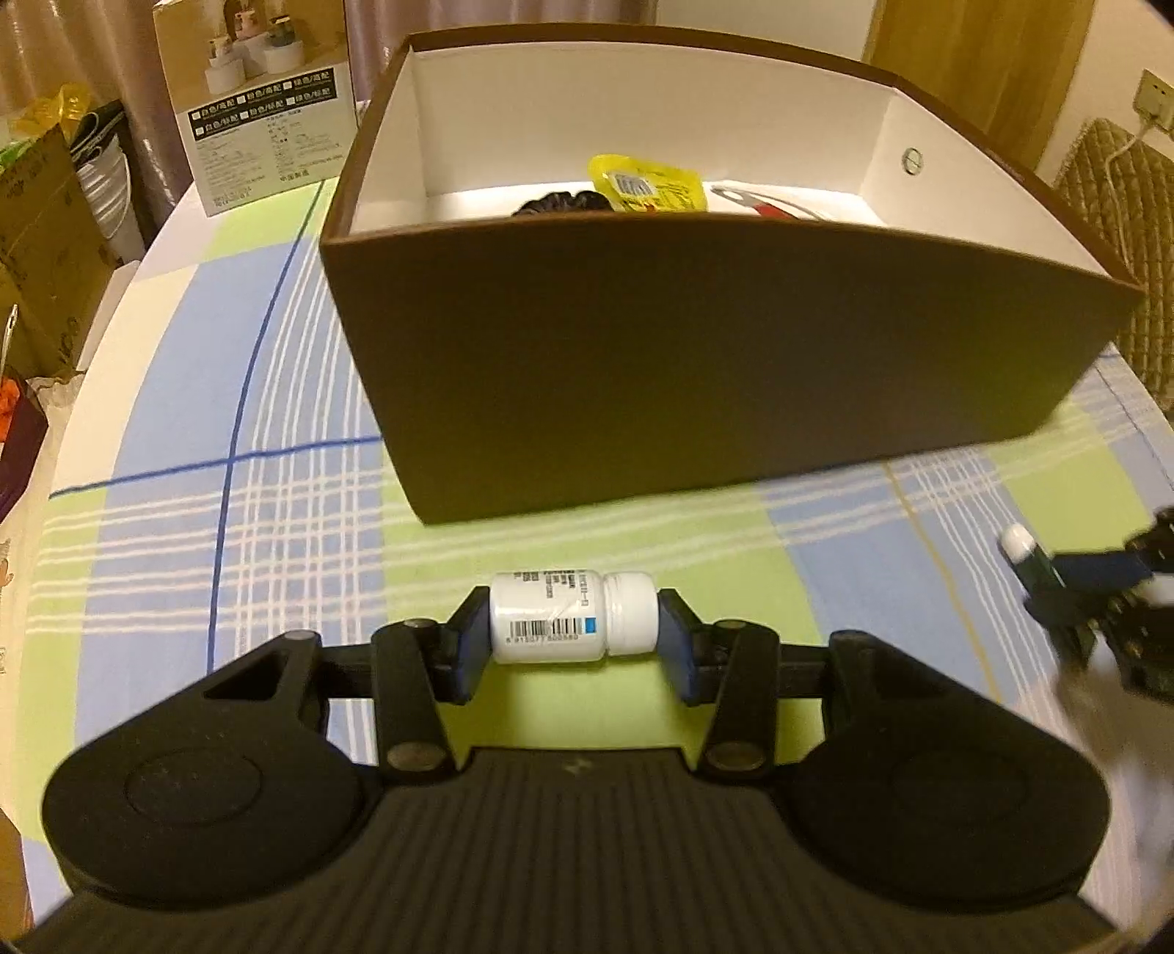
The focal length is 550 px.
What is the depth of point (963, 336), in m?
0.145
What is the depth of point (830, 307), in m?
0.126
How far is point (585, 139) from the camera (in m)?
0.285
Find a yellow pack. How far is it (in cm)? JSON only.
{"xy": [633, 183], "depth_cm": 25.1}
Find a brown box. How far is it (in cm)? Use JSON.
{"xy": [540, 362], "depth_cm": 12.8}
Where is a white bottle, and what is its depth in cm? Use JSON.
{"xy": [544, 614], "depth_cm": 13.6}
